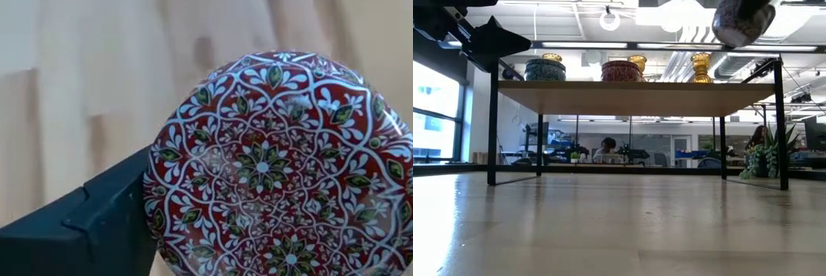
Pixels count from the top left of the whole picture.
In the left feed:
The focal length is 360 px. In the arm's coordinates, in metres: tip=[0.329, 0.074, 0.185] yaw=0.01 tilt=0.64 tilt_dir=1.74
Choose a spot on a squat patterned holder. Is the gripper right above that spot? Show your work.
Squat patterned holder: pixel (288, 173)
Going straight down, the gripper lands at: (284, 153)
Gap right in the picture ≈ 0.001 m
Gap up in the picture ≈ -0.007 m
Picture right, in the arm's axes = (cos(yaw), sin(yaw)) = (cos(0.01), sin(0.01)) = (1.000, 0.010)
Picture up, in the arm's axes = (-sin(yaw), cos(yaw)) = (-0.010, 1.000)
Move = gap right × picture right + gap up × picture up = 0.001 × (1.000, 0.010) + (-0.007) × (-0.010, 1.000) = (0.001, -0.007) m
Target = tip + move = (0.329, 0.074) + (0.001, -0.007) = (0.330, 0.067) m
Length of the move = √(0.001² + (-0.007)²) = 0.007 m
Lined up (within 0.02 m)? 0.007 < 0.02, so yes
